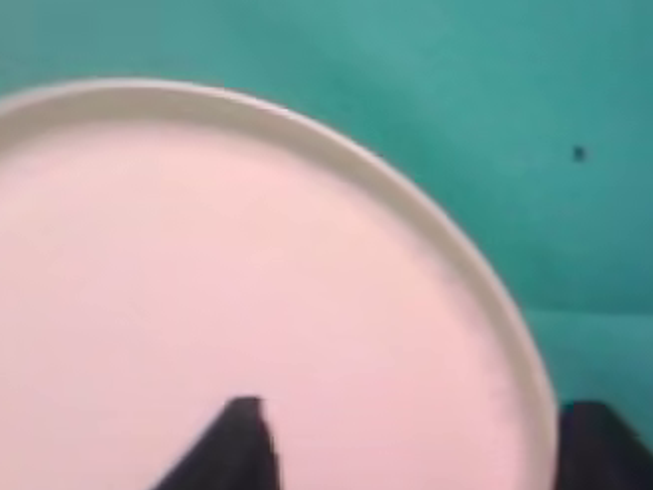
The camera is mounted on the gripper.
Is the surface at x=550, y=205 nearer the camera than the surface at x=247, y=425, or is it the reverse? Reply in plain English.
Pretty sure it's the surface at x=247, y=425.
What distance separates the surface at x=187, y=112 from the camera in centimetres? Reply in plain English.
Close to 26.9 centimetres.
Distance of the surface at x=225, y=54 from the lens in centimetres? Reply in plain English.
28.5 centimetres or so.
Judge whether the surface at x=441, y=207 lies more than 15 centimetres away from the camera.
yes
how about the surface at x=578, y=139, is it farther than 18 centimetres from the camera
yes
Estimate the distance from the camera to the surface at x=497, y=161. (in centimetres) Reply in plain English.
The camera is 27.4 centimetres from the surface at x=497, y=161.
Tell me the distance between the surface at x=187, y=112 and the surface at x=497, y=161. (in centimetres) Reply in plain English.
8.7 centimetres or so.
